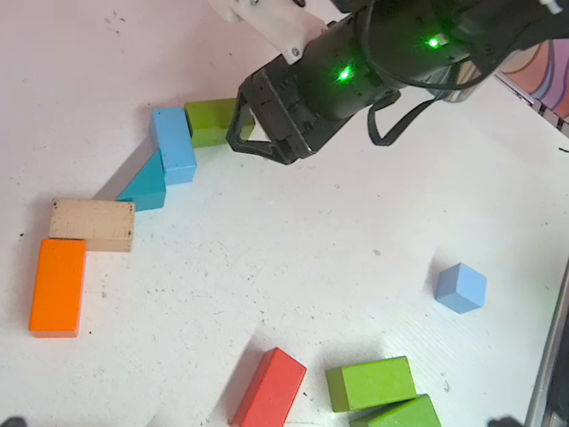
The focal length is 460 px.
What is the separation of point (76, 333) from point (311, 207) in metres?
0.223

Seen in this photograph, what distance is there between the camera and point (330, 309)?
1.324 ft

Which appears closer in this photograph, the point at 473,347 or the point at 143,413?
the point at 143,413

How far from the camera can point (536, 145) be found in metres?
0.579

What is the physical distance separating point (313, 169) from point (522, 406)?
274 mm

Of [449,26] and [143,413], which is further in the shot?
[143,413]

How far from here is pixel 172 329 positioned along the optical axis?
35.2 centimetres

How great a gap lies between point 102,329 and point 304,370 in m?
0.152

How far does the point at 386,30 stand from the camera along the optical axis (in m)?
0.270

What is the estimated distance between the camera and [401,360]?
376mm

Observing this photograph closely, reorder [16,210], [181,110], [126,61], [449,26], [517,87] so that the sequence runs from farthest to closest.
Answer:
[517,87]
[126,61]
[181,110]
[16,210]
[449,26]

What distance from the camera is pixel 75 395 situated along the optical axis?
0.314 metres

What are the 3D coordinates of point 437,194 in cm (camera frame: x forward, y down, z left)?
(49.4, -2.0, -15.9)

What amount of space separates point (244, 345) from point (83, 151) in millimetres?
202

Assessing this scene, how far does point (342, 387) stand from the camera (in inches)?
14.09

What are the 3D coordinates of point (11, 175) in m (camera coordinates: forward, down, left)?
(0.349, -0.029, 0.218)

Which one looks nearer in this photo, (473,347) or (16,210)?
(16,210)

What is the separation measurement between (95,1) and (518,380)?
1.733ft

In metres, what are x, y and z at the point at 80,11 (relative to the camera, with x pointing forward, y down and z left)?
(0.426, -0.187, 0.201)

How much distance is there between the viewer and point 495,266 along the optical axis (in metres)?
0.485

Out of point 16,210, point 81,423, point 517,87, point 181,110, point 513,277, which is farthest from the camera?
point 517,87

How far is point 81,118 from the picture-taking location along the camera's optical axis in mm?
386

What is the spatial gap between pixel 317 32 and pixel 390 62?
70 millimetres
